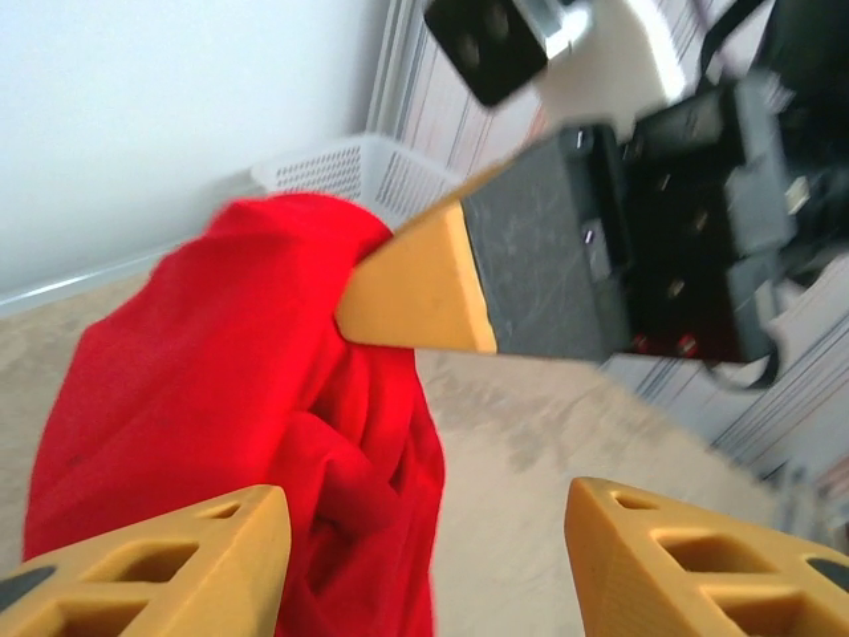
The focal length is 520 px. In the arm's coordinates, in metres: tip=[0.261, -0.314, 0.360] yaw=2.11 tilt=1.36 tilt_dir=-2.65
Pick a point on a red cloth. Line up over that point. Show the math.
Red cloth: at (222, 384)
Spot straight below the gripper: (368, 622)
Error right in the image ≈ -0.044 m
Error up in the image ≈ 0.026 m
Image right, in the arm's axes = (cos(yaw), sin(yaw)) = (cos(2.11), sin(2.11)) = (-0.513, 0.858)
Image up, in the arm's axes = (-sin(yaw), cos(yaw)) = (-0.858, -0.513)
Move = error right × image right + error up × image up = -0.044 × (-0.513, 0.858) + 0.026 × (-0.858, -0.513) = (0.000, -0.051) m
Goal = tip + move = (0.261, -0.314) + (0.000, -0.051) = (0.261, -0.365) m
Distance to move = √(0.000² + (-0.051)²) = 0.051 m
Lined up already (within 0.02 m)? 0.051 ≥ 0.02, so no
